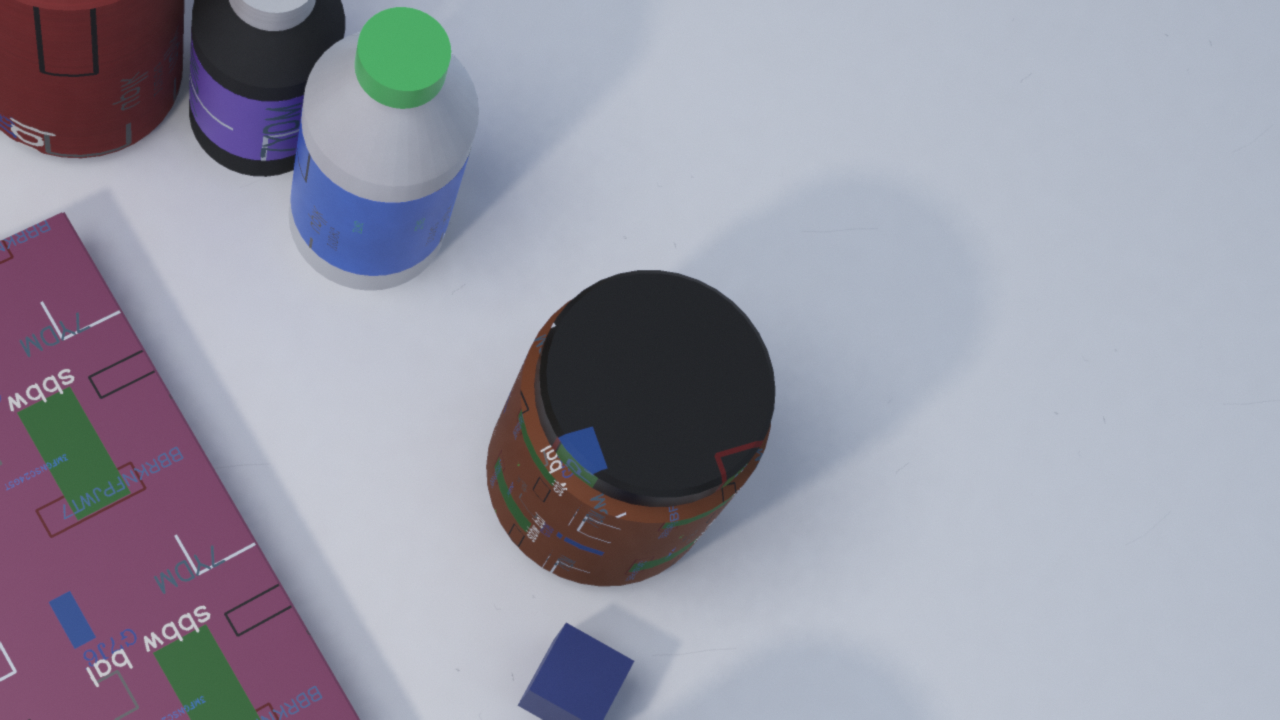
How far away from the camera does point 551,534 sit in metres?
0.788

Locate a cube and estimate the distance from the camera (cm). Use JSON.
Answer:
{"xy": [576, 678], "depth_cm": 79.0}

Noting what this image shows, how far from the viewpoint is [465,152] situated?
0.772 metres

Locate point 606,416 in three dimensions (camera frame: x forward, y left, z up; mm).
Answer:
(735, 11, -18)

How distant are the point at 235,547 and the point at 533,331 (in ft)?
0.480

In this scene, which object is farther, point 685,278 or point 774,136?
point 774,136

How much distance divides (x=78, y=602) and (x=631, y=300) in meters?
0.210

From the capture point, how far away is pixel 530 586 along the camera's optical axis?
826mm

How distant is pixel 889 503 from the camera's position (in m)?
0.864

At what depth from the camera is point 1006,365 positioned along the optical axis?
893 millimetres

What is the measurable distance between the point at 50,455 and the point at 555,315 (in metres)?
0.179

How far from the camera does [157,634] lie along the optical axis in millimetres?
764

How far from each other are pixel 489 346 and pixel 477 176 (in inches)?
2.72

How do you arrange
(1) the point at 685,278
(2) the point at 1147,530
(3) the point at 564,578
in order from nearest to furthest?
(1) the point at 685,278, (3) the point at 564,578, (2) the point at 1147,530

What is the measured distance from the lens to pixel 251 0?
0.762 metres

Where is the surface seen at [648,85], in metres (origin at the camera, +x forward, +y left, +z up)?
(0.903, -0.003, 0.108)

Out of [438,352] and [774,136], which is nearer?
[438,352]

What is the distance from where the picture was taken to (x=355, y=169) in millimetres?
760
